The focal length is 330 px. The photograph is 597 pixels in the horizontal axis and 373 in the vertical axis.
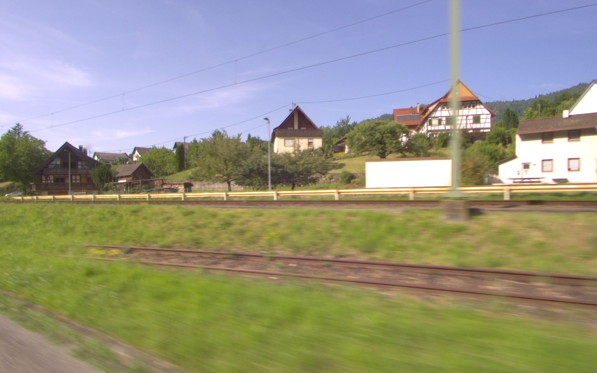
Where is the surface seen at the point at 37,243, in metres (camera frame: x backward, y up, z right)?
(-9.61, -1.61, -7.74)

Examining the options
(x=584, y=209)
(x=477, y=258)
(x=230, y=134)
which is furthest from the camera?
(x=230, y=134)

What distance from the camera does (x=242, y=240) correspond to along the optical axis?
30.9ft

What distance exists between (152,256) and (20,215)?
11.6m

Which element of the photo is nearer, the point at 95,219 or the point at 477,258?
the point at 477,258

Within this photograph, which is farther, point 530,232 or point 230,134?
point 230,134

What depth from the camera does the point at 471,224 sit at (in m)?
8.37

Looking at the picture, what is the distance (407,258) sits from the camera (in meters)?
7.44

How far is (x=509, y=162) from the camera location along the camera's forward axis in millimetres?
34954

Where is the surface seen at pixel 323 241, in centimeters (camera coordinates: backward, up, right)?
(-841, -136, 63)

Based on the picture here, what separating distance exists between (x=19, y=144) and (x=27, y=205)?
67346 mm

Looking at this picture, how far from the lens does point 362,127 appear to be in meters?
40.9

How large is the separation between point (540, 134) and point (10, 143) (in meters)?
86.1

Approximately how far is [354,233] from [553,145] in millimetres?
34042

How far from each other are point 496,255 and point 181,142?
7187cm

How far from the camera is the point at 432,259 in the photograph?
7256mm

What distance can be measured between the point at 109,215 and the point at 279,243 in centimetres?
807

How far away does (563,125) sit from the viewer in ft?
110

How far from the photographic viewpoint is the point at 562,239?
23.3 feet

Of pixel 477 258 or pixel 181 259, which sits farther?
pixel 181 259

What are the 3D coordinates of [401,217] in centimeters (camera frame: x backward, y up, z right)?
(-908, -83, 281)

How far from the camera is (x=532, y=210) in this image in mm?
8499

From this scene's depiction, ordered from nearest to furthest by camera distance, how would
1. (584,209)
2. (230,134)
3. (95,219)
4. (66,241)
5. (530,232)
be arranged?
(530,232)
(584,209)
(66,241)
(95,219)
(230,134)
